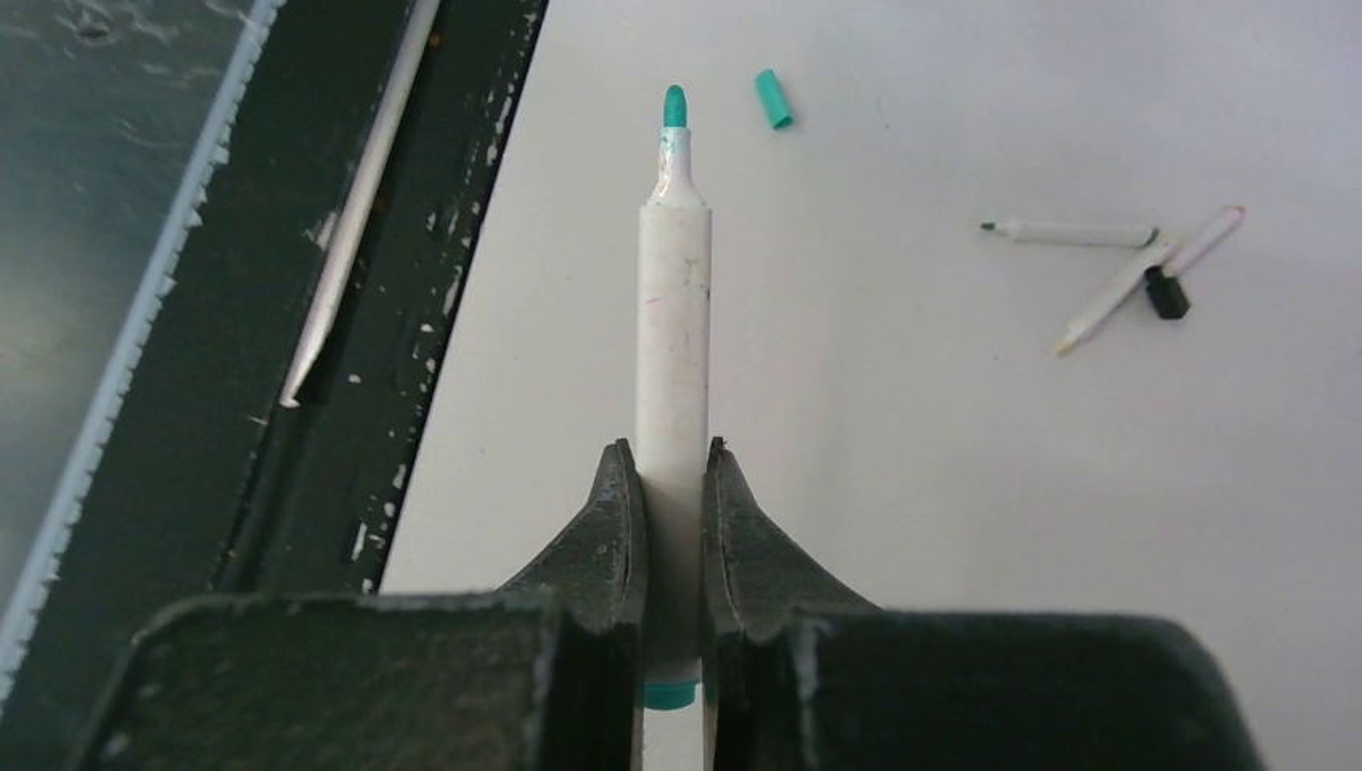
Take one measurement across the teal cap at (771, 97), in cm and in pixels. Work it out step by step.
Actual span ≈ 3.4 cm
Edges: (761, 71), (783, 126)
Span in the image = √((783 − 761)² + (126 − 71)²) = 59 px
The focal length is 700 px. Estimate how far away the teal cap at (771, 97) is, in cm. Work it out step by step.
Distance = focal length × actual span / span in the image = 700 × 3.4 / 59 = 40.3 cm
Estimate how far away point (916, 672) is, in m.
0.03
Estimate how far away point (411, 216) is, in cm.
32.9
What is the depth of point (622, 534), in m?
0.10
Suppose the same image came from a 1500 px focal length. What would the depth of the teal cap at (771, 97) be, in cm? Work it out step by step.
Distance = focal length × actual span / span in the image = 1500 × 3.4 / 59 = 86.4 cm
